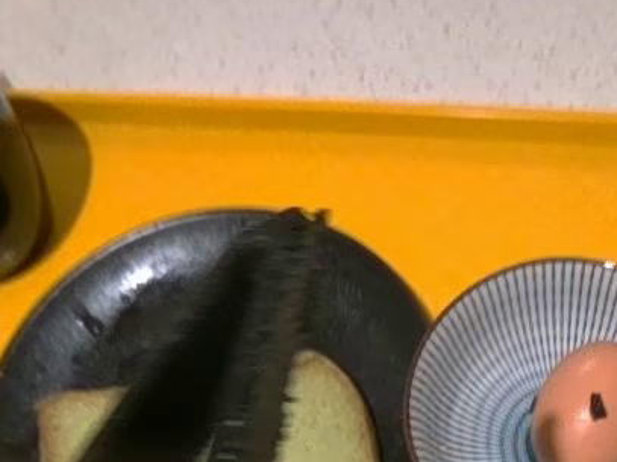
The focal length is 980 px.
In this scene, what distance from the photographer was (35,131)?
20.25 inches

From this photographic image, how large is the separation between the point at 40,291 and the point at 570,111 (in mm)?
259

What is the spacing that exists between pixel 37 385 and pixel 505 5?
287mm

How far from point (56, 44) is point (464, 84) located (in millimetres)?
216

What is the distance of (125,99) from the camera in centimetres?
49.5

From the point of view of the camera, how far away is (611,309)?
0.36 meters

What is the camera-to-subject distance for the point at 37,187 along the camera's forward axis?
462mm

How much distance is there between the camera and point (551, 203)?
17.42 inches

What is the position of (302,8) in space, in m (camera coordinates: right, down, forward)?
(-0.001, -0.115, 0.521)

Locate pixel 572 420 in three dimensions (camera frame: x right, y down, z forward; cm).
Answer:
(9.6, 6.9, 34.6)

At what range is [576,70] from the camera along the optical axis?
18.47 inches

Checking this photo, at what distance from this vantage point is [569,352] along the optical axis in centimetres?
37.5

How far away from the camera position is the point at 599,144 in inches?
17.60

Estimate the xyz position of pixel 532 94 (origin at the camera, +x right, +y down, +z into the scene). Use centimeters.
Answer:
(10.9, -6.6, 46.7)

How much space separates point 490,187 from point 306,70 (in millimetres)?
114

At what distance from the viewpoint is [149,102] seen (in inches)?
19.33
